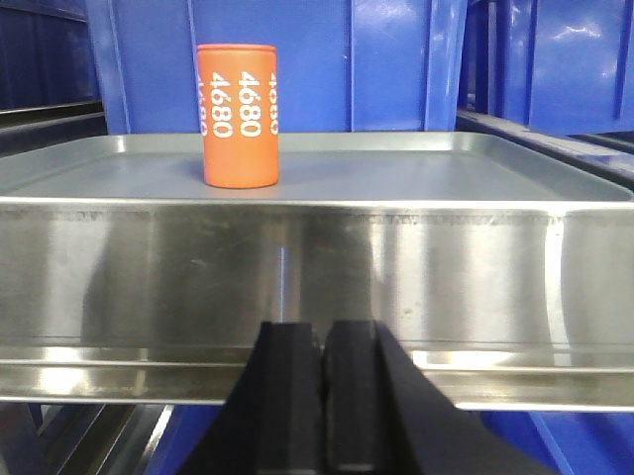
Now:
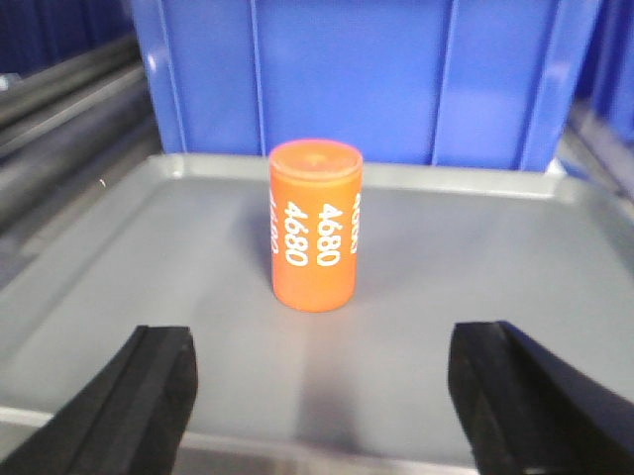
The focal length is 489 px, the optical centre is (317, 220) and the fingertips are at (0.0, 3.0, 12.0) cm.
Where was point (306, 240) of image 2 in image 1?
[230, 109]
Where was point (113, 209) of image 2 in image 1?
[58, 156]
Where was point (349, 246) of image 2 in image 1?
[269, 123]
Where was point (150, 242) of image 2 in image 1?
[91, 174]
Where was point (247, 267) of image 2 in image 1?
[183, 177]
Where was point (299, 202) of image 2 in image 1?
[221, 71]
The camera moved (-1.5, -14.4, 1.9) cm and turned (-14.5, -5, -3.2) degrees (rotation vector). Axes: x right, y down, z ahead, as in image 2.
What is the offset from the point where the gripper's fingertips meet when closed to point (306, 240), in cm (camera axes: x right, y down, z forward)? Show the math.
Same point in image 1: (230, 109)
Lens distortion: small
Without the rotation = (230, 109) rotated by (14.5, 5, 3.2) degrees = (278, -34)
Shift in y = -34 - 240 = -274 px
Pixels from centre = -34 - 220 = -254 px
Depth = (focal length * move down - pixels from centre * move ahead) / shift = (489 * (-14.4) - (-254) * 1.9) / (-274) = (-7041.6 - (-482.6)) / (-274) = -6559 / (-274) = 23.9 cm
Right of the camera = (x - centre x) * depth / focal length = (306 - 317) * 23.9 / 489 = -0.5 cm
Down from the camera = (y - centre y) * depth / focal length = (240 - 220) * 23.9 / 489 = 1.0 cm
Offset = (right, down, depth) - fingertips = (-0.5, 1.0, 23.9) - (0.0, 3.0, 12.0) = (-0.5, -2.0, 11.9) cm
Between the fingers? no
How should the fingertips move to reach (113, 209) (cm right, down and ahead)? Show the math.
Same point in image 1: (58, 156)
Lens distortion: small
Without the rotation = (58, 156) rotated by (14.5, 5, 3.2) degrees = (102, 14)
Shift in y = 14 - 209 = -195 px
Pixels from centre = 14 - 220 = -206 px
Depth = (focal length * move down - pixels from centre * move ahead) / shift = (489 * (-14.4) - (-206) * 1.9) / (-195) = (-7041.6 - (-391.4)) / (-195) = -6650.2 / (-195) = 34.1 cm
Right of the camera = (x - centre x) * depth / focal length = (113 - 317) * 34.1 / 489 = -14.2 cm
Down from the camera = (y - centre y) * depth / focal length = (209 - 220) * 34.1 / 489 = -0.8 cm
Offset = (right, down, depth) - fingertips = (-14.2, -0.8, 34.1) - (0.0, 3.0, 12.0) = (-14.2, -3.8, 22.1) cm
Between the fingers? no
